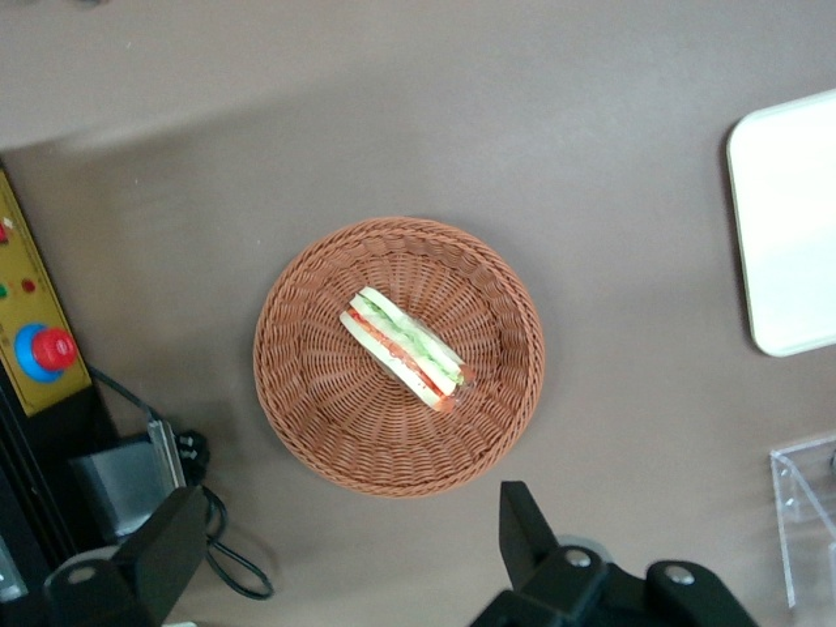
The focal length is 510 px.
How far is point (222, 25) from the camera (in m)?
0.496
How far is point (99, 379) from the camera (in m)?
0.554
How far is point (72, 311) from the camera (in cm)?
54.5
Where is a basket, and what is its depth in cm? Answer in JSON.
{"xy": [344, 417], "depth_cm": 56.4}
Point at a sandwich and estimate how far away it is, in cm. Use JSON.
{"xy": [408, 349], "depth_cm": 47.0}
